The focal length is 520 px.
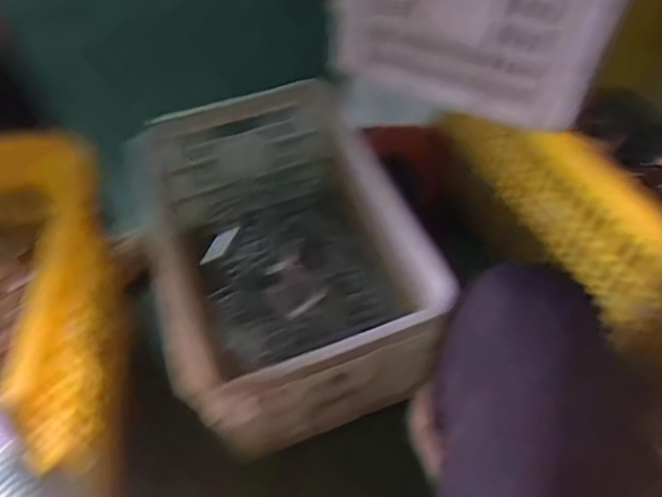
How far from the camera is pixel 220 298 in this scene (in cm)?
83.1

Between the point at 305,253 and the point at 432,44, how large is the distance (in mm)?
429

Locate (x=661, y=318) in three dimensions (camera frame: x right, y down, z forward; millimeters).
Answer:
(407, 86, 631)

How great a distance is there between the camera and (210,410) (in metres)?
0.652

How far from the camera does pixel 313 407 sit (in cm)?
75.2

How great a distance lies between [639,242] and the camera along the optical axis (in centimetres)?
61.0

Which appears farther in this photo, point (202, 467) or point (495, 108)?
point (202, 467)

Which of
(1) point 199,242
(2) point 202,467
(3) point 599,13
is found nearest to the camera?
(3) point 599,13

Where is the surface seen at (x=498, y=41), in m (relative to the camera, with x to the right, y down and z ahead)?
(0.183, -0.225, 0.561)

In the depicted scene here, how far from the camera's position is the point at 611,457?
0.714 metres

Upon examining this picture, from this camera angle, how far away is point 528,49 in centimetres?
55.5

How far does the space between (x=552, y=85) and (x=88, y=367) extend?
649 mm

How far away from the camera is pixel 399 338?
644 mm

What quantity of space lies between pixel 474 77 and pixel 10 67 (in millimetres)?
877

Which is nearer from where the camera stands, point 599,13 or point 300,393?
point 599,13

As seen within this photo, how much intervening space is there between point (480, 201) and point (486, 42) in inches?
13.84

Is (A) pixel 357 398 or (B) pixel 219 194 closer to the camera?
(A) pixel 357 398

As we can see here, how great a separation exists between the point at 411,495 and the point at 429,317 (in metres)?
0.387

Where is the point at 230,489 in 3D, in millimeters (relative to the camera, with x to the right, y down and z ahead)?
(-161, 385, 832)

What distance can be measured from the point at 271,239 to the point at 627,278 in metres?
0.547

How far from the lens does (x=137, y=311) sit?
880mm

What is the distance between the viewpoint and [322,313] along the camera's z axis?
0.854 metres

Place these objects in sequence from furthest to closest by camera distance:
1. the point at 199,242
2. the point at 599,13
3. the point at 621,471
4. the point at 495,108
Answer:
the point at 199,242 > the point at 621,471 > the point at 495,108 > the point at 599,13
